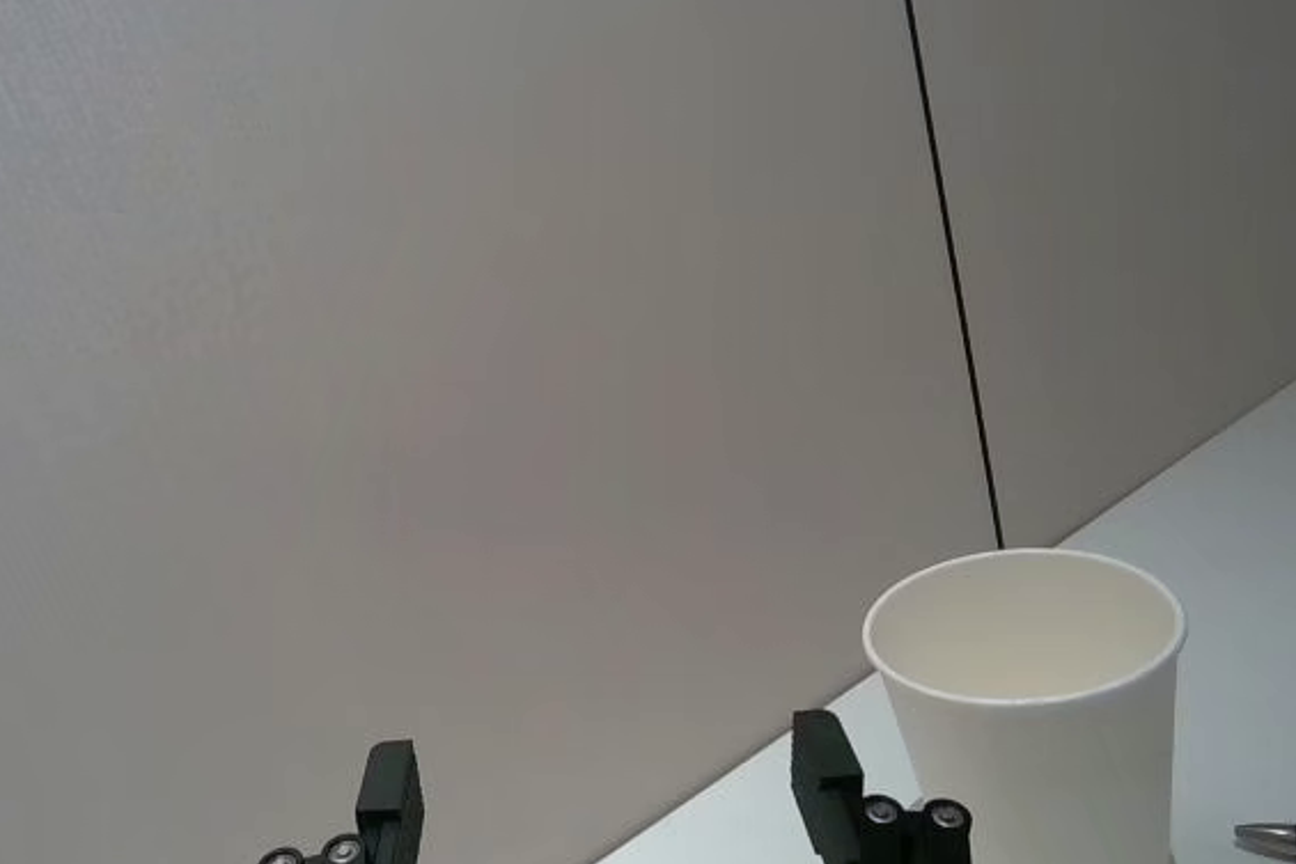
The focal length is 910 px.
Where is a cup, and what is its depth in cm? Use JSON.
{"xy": [1028, 663], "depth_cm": 31.8}
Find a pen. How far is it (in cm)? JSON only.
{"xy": [1267, 837], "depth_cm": 30.4}
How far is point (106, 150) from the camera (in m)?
0.272
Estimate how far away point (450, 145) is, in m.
0.325
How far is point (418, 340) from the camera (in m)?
0.328
